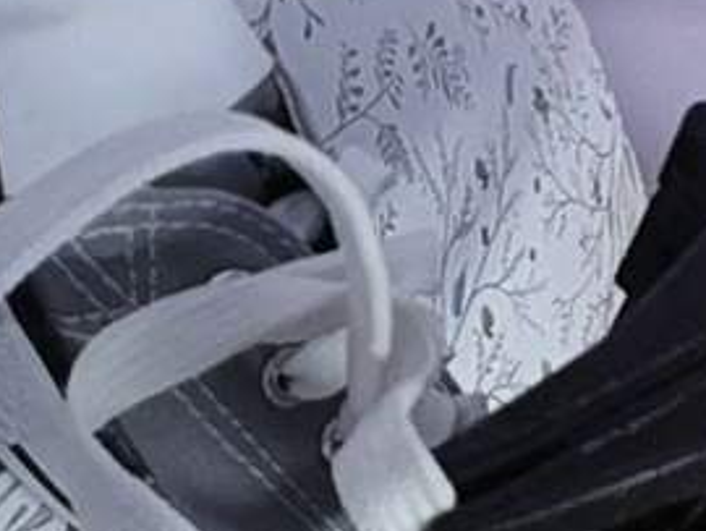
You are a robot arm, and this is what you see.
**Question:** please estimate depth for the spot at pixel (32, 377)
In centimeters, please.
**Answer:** Roughly 11.1 centimetres.

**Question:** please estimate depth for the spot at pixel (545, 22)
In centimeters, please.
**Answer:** Roughly 44.7 centimetres.

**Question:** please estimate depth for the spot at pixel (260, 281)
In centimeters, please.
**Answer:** Roughly 11.6 centimetres.

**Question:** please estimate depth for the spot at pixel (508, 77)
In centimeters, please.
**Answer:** Roughly 38.0 centimetres.

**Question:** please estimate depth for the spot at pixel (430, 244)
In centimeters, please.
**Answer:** Roughly 27.9 centimetres.

